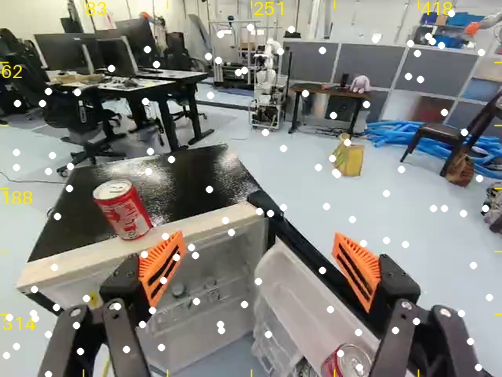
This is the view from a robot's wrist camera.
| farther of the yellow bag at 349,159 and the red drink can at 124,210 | The yellow bag |
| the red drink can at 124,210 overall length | 11 centimetres |
